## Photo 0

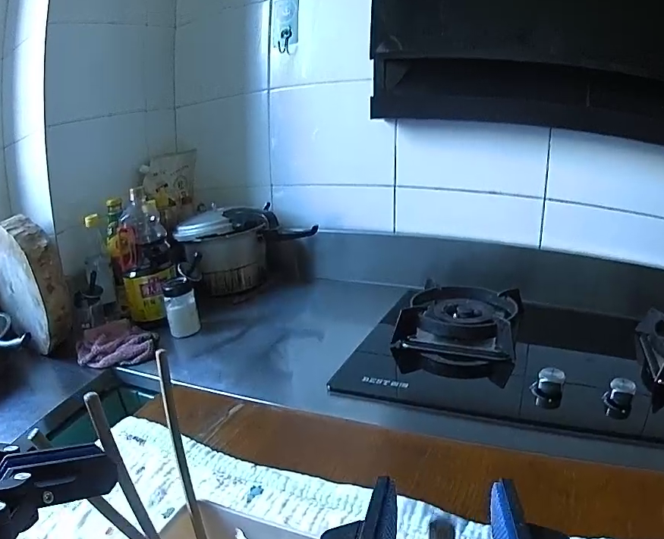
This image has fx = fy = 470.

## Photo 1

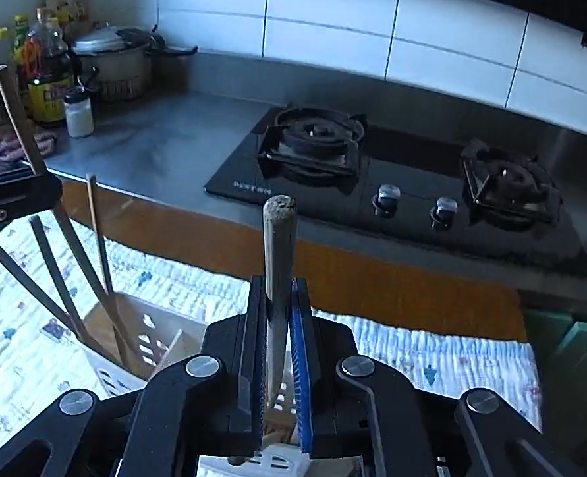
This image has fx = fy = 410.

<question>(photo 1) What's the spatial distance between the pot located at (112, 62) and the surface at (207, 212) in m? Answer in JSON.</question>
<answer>{"estimate_m": 0.541}</answer>
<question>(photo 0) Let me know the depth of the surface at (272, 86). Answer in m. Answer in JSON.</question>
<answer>{"estimate_m": 1.102}</answer>
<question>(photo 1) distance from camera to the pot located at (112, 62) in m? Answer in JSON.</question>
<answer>{"estimate_m": 0.870}</answer>
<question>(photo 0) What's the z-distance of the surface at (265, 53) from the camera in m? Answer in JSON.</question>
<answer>{"estimate_m": 1.085}</answer>
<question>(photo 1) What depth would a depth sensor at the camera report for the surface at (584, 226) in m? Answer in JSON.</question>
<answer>{"estimate_m": 0.727}</answer>
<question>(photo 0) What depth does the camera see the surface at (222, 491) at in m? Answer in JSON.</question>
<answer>{"estimate_m": 0.457}</answer>
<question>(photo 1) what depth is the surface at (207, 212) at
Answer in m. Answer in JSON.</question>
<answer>{"estimate_m": 0.653}</answer>
